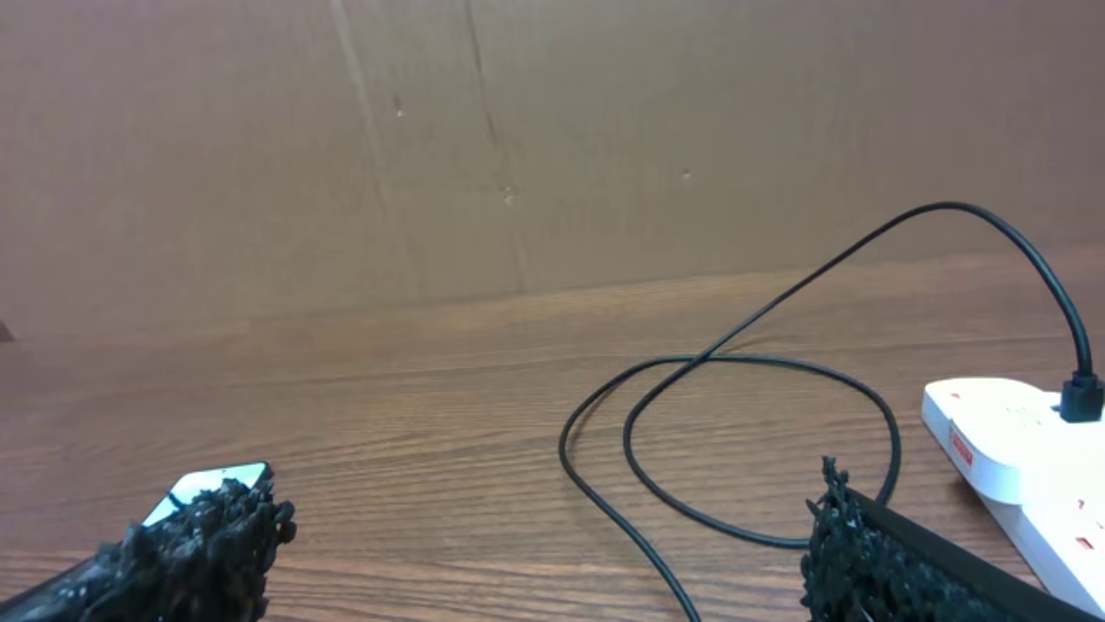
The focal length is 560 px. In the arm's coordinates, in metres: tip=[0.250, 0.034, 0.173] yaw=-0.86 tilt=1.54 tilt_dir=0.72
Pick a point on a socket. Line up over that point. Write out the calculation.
Socket: at (1019, 451)
Going straight down, the gripper lands: below the image
Offset right in the image ~ 0.197 m
Offset up in the image ~ 0.132 m
Image right, in the arm's axes = (cos(yaw), sin(yaw)) = (cos(-0.86), sin(-0.86)) = (0.652, -0.758)
Image up, in the arm's axes = (-sin(yaw), cos(yaw)) = (0.758, 0.652)
Move = offset right * image right + offset up * image up = 0.197 * (0.652, -0.758) + 0.132 * (0.758, 0.652) = (0.229, -0.063) m
Goal = tip + move = (0.250, 0.034) + (0.229, -0.063) = (0.479, -0.029) m
Distance to move = sqrt(0.229**2 + (-0.063)**2) = 0.238 m
Lined up before the move (within 0.02 m)? 0.238 >= 0.02, so no
